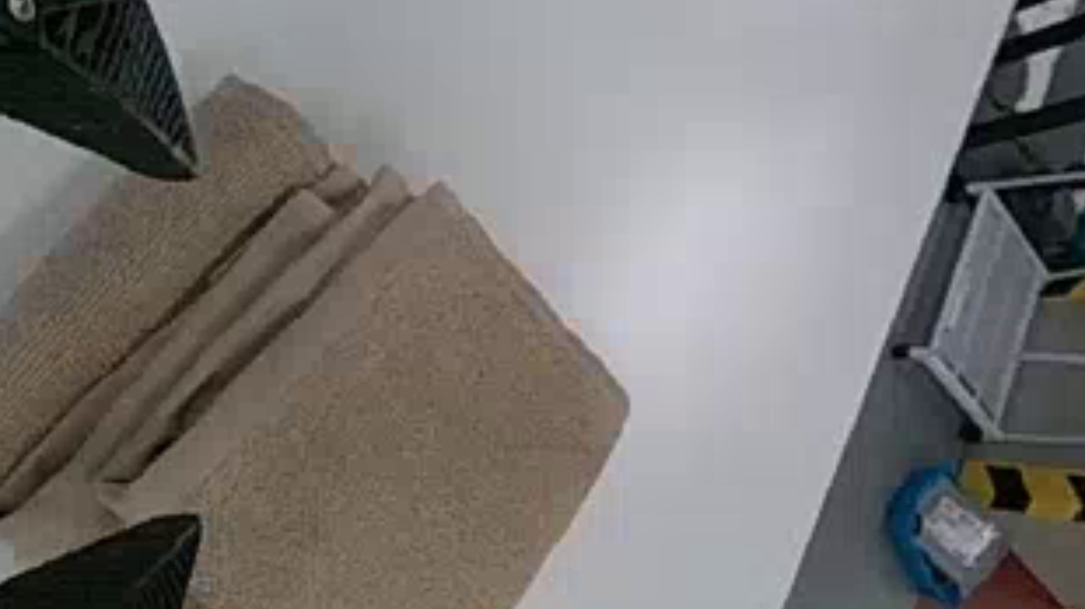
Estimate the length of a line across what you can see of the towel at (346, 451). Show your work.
Real size ≈ 20.3 cm
Edge pixels: (46, 264), (536, 569)
Size in pixels = √((536 - 46)² + (569 - 264)²) = 577 px
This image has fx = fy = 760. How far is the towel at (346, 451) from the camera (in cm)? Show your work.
Distance from the camera = focal length · real size / size in pixels = 760 · 20.3 / 577 = 26.7 cm
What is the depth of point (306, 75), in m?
0.310
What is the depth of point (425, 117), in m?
0.339
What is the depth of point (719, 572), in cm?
42.3
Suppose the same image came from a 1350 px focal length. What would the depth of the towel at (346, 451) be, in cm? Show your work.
Distance from the camera = focal length · real size / size in pixels = 1350 · 20.3 / 577 = 47.5 cm
